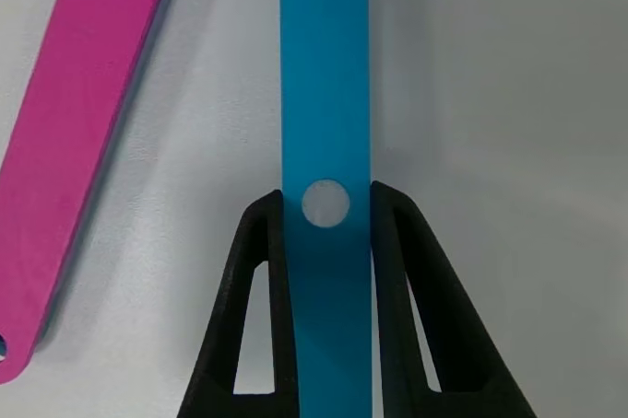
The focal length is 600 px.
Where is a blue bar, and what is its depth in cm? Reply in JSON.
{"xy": [325, 79], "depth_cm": 12.7}
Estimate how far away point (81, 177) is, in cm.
13.3
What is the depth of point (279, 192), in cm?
13.2
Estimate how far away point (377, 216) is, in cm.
12.3
